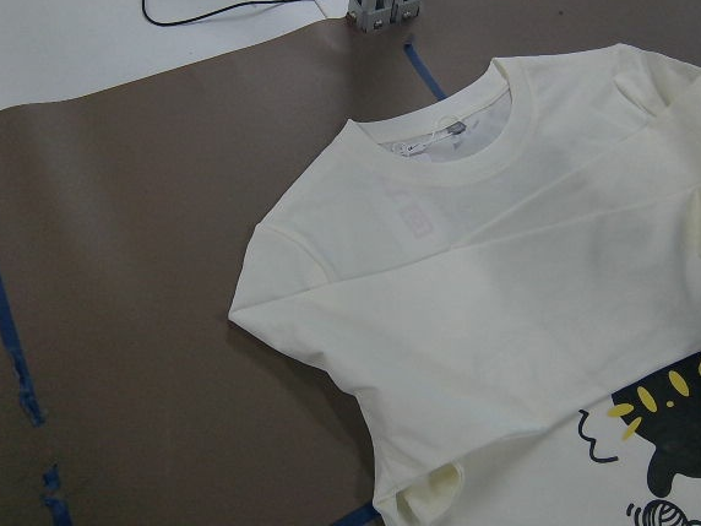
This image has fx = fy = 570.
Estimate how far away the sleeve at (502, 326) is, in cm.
43.0
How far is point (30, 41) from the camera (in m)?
0.65
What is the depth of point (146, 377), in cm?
38.5
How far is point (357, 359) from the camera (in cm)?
40.4
